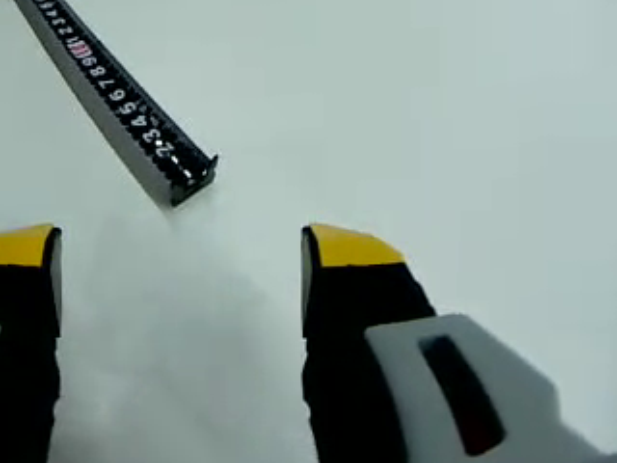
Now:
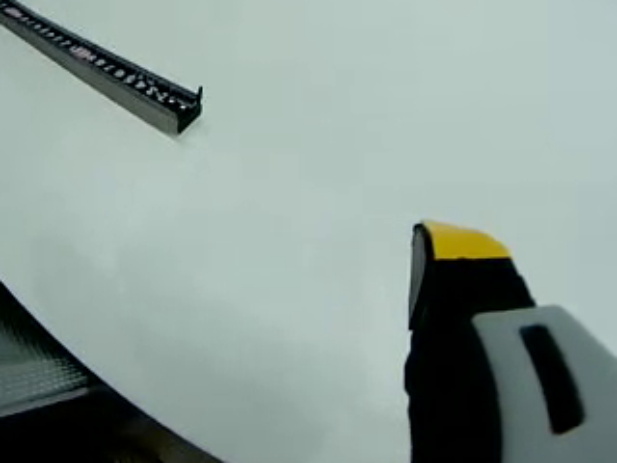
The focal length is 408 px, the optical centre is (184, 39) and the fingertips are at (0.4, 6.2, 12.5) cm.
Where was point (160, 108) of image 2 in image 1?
[156, 166]
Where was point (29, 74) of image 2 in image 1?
[15, 63]
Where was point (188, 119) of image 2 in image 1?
[191, 189]
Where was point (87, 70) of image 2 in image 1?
[80, 78]
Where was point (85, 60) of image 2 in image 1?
[80, 63]
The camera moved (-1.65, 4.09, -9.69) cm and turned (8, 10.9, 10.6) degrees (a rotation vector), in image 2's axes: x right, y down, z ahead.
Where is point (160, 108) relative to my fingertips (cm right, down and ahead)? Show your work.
Match in image 1: (156, 166)
Lens distortion: small
Without the rotation = (156, 166) rotated by (-8, -10.9, -10.6) degrees = (104, 247)
Shift in y = 247 − 108 = 139 px
Pixels from centre = 247 − 39 = 208 px
Depth = (focal length × move down − pixels from centre × move ahead) ÷ shift = (408 × 4.09 − 208 × (-9.69)) ÷ 139 = (1668.72 − (-2015.52)) ÷ 139 = 3684.24 ÷ 139 = 26.5 cm
Right of the camera = (x − centre x) × depth ÷ focal length = (160 − 184) × 26.5 ÷ 408 = -1.6 cm
Down from the camera = (y − centre y) × depth ÷ focal length = (108 − 39) × 26.5 ÷ 408 = 4.5 cm
Offset = (right, down, depth) − fingertips = (-1.6, 4.5, 26.5) − (0.4, 6.2, 12.5) = (-2.0, -1.7, 14.0) cm
Between the fingers? no
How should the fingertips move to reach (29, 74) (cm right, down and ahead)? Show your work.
Match in image 1: (15, 63)
Lens distortion: small
Without the rotation = (15, 63) rotated by (-8, -10.9, -10.6) degrees = (-76, 170)
Shift in x = -76 − 29 = -105 px
Pixels from centre = -76 − 184 = -260 px
Depth = (focal length × move right − pixels from centre × move ahead) ÷ shift = (408 × (-1.65) − (-260) × (-9.69)) ÷ (-105) = (-673.2 − 2519.4) ÷ (-105) = -3192.6 ÷ (-105) = 30.4 cm
Right of the camera ≈ -12.2 cm
Down from the camera ≈ 2.7 cm
Offset = (right, down, depth) − fingertips = (-12.2, 2.7, 30.4) − (0.4, 6.2, 12.5) = (-12.6, -3.5, 17.9) cm
Between the fingers? no
